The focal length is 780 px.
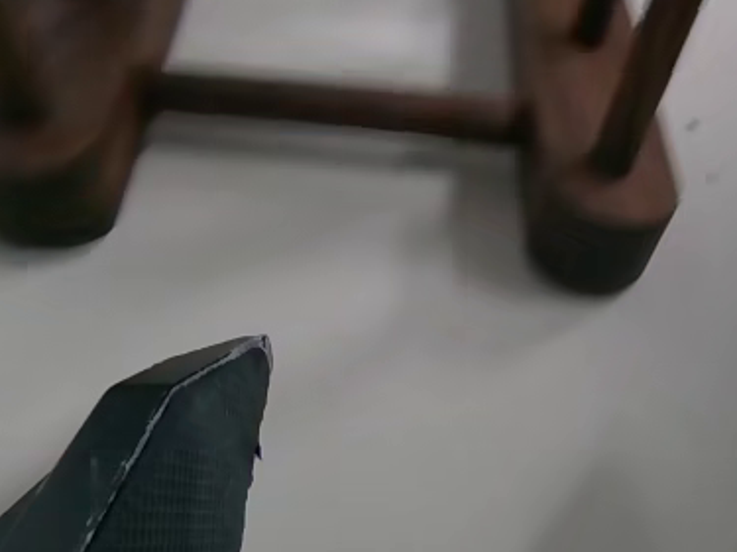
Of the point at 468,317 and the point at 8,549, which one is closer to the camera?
the point at 8,549

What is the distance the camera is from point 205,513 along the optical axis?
8.0cm

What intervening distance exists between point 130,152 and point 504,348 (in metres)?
0.081

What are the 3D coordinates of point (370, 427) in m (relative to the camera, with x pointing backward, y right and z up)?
(-0.127, 0.001, -0.025)

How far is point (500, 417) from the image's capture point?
130mm

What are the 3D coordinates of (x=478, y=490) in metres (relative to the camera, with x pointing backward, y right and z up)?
(-0.122, 0.018, -0.034)

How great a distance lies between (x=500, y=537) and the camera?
4.62 inches

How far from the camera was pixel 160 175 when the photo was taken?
160 mm

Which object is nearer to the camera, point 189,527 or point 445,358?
point 189,527

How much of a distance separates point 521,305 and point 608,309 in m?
0.017

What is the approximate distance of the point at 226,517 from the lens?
0.285ft

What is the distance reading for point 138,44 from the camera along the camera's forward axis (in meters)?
0.157

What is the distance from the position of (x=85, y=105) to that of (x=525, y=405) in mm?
93

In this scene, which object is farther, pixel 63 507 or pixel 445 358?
pixel 445 358

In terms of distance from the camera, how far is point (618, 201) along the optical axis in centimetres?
13.2

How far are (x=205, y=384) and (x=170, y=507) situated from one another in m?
0.015

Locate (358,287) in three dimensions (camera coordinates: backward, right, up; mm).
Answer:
(-145, -1, -2)

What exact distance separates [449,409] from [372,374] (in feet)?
0.047

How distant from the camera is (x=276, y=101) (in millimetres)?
159

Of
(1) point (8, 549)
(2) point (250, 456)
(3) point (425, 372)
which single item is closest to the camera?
(1) point (8, 549)

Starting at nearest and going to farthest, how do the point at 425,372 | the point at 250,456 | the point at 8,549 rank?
the point at 8,549 → the point at 250,456 → the point at 425,372

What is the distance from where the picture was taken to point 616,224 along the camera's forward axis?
0.427 ft
